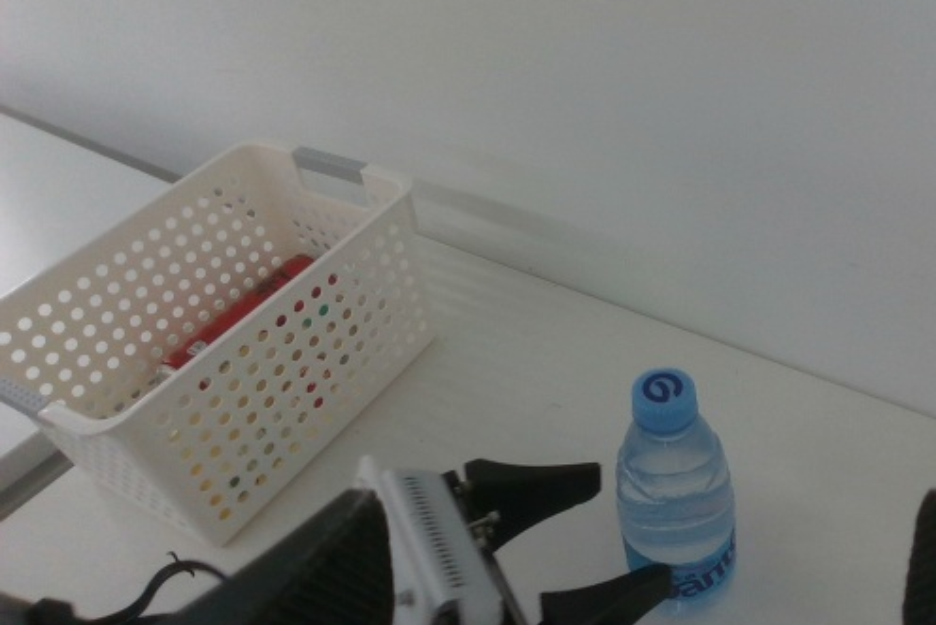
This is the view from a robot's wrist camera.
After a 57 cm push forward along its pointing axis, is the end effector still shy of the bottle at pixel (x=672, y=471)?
no

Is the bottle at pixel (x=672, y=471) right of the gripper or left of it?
Right, that's it.

